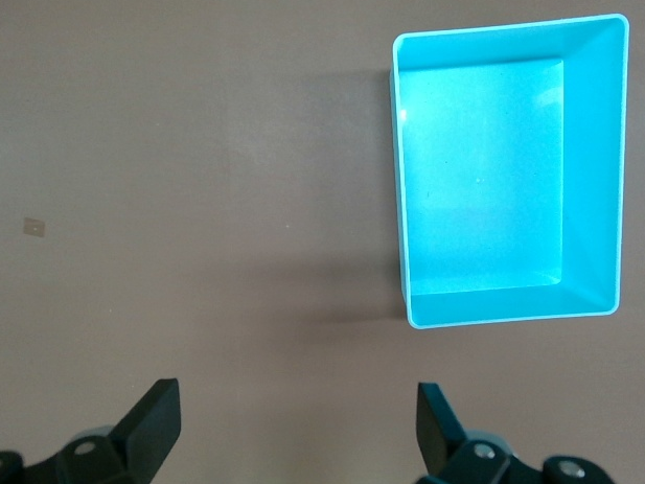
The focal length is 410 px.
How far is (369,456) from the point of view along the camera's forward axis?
1.956 ft

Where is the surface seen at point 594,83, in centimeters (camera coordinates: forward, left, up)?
(45.6, -31.2, 18.3)

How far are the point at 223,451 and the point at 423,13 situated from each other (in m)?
0.669

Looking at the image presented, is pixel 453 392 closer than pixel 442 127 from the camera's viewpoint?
No

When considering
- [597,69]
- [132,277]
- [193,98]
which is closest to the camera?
[597,69]

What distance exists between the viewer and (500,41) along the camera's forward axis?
442 mm

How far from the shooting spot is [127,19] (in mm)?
517

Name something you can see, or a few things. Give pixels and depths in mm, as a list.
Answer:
- box (483, 181): 533 mm

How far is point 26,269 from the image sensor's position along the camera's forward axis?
1.875ft

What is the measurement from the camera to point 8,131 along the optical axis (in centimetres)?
54.4

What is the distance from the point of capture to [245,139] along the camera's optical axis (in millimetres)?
535

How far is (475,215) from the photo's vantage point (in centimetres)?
54.0

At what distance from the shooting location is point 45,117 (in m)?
0.539

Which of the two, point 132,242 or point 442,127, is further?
point 132,242

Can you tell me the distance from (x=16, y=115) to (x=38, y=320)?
284mm

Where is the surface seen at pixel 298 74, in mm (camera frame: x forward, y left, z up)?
(521, 31, 215)

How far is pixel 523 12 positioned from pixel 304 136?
315mm

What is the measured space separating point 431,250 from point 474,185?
0.337ft
